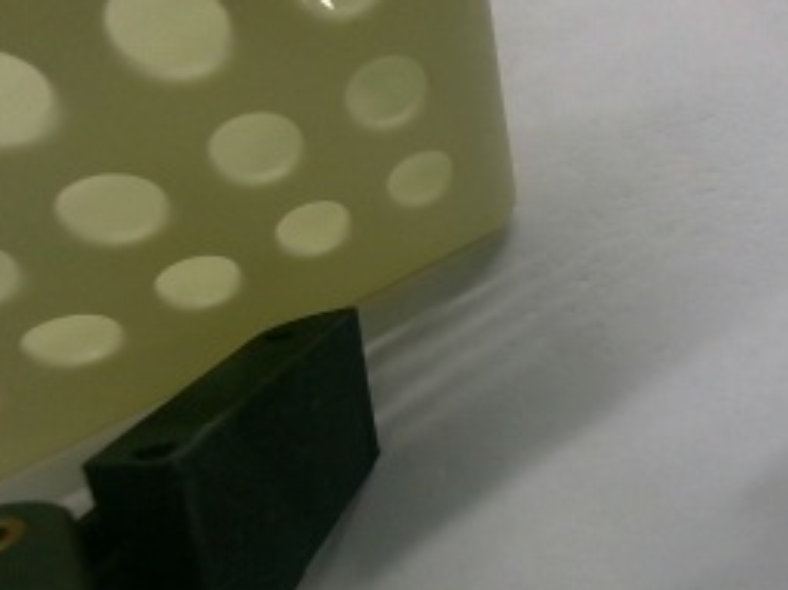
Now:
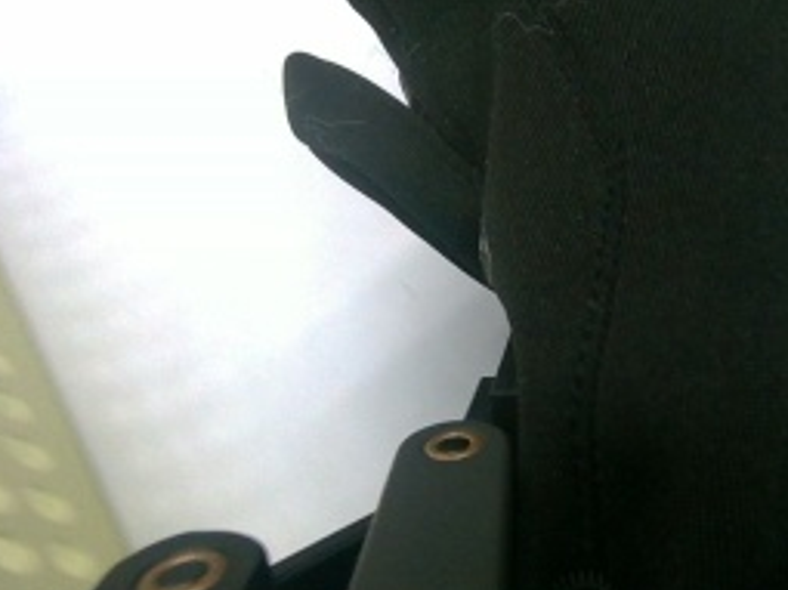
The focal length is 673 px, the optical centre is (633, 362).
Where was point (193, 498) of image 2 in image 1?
out of view
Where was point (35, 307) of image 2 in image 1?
out of view
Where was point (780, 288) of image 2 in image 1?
moved
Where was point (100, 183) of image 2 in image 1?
out of view
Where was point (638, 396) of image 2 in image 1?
out of view
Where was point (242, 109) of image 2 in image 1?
out of view
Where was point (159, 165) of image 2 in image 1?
out of view
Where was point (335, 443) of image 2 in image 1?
out of view
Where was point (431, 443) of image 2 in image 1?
on the gripper
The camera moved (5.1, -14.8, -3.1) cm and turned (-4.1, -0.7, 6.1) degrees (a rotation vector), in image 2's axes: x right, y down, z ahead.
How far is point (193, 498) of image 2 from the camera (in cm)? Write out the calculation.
In image 1: out of view, so can't triangulate
Depth ≈ 17.5 cm
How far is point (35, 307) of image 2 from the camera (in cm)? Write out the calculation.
In image 1: out of view, so can't triangulate
Depth ≈ 19.5 cm
